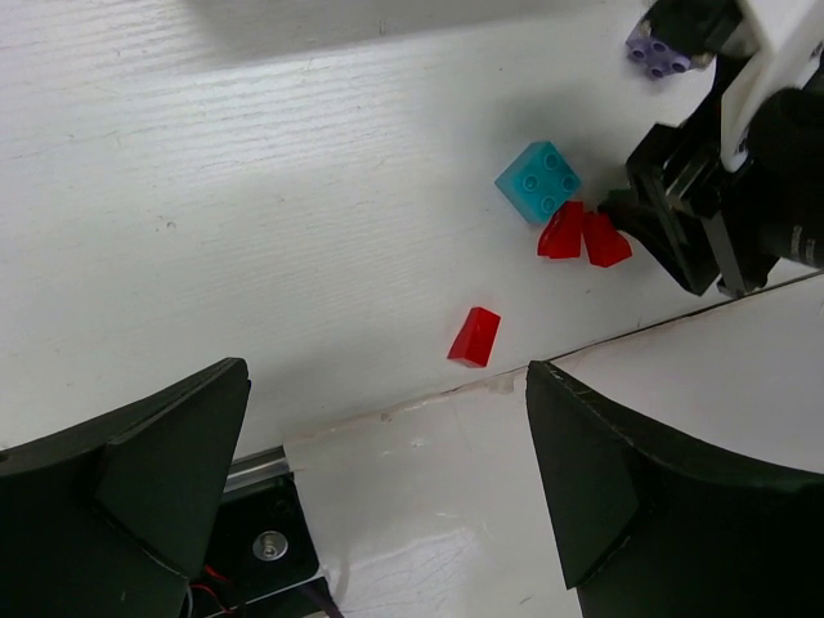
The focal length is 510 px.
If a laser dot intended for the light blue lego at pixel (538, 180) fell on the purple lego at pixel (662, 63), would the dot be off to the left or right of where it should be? right
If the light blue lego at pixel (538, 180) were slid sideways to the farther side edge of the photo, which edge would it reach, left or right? left
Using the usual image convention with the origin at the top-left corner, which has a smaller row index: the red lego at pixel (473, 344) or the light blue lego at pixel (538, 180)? the light blue lego
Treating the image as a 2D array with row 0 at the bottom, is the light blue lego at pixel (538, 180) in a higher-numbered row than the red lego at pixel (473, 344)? yes
